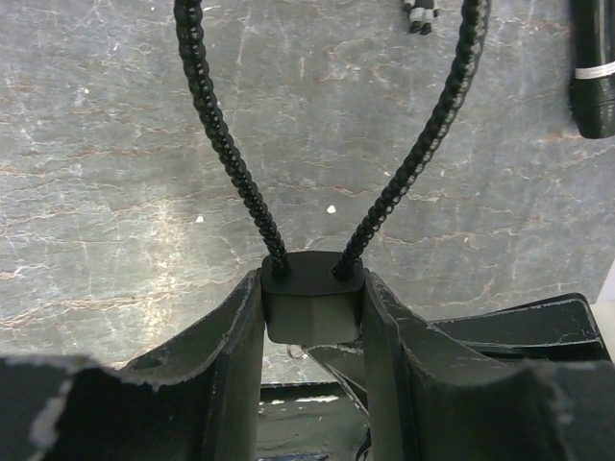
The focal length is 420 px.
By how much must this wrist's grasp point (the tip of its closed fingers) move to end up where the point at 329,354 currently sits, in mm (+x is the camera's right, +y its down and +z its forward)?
(6, 32, 20)

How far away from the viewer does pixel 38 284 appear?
0.239 meters

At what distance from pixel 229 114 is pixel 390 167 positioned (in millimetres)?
135

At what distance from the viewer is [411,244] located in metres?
0.363

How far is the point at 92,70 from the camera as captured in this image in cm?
22.1

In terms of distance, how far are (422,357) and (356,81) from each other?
0.253 m

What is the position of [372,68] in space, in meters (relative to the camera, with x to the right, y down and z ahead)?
(0.046, -0.115, 0.295)

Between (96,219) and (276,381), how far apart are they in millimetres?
188

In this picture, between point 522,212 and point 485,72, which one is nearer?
point 485,72

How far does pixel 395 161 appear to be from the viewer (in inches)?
12.91

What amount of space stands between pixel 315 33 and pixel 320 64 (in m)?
0.019

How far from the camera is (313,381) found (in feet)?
1.173

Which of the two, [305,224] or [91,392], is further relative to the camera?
[305,224]

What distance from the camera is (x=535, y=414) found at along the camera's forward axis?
0.036 m

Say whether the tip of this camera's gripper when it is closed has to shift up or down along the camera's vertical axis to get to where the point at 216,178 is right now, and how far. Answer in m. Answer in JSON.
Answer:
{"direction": "up", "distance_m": 0.052}

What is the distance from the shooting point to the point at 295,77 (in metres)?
0.271

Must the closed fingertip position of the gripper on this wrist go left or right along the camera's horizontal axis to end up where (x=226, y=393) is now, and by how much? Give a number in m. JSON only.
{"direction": "left", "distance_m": 0.018}

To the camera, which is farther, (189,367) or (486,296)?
(486,296)

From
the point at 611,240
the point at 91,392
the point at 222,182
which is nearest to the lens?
the point at 91,392

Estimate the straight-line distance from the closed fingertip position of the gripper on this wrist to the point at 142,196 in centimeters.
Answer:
14.8

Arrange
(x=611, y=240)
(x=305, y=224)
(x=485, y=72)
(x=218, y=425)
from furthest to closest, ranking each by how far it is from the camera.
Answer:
1. (x=611, y=240)
2. (x=485, y=72)
3. (x=305, y=224)
4. (x=218, y=425)

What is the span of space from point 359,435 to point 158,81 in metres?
0.356

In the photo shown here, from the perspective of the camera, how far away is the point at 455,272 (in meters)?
0.400

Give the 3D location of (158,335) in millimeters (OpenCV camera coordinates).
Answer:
(-100, 71, 281)

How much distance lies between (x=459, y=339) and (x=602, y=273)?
0.492 m

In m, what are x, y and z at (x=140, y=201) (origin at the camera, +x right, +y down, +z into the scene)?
(-0.099, -0.017, 0.251)

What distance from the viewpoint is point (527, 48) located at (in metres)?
0.358
